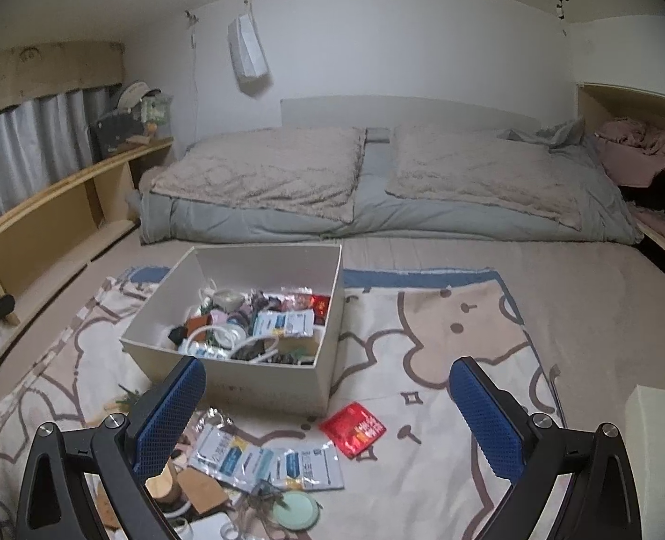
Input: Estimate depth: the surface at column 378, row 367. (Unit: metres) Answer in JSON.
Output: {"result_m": 0.421}
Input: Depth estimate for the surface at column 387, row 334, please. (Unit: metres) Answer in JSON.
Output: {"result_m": 0.478}
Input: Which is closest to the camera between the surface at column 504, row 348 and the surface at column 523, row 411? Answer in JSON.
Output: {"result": "surface at column 523, row 411"}
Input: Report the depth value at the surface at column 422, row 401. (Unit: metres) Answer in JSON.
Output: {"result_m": 0.358}
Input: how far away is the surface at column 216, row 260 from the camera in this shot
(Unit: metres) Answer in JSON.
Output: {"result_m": 0.550}
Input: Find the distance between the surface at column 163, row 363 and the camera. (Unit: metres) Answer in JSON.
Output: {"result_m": 0.336}
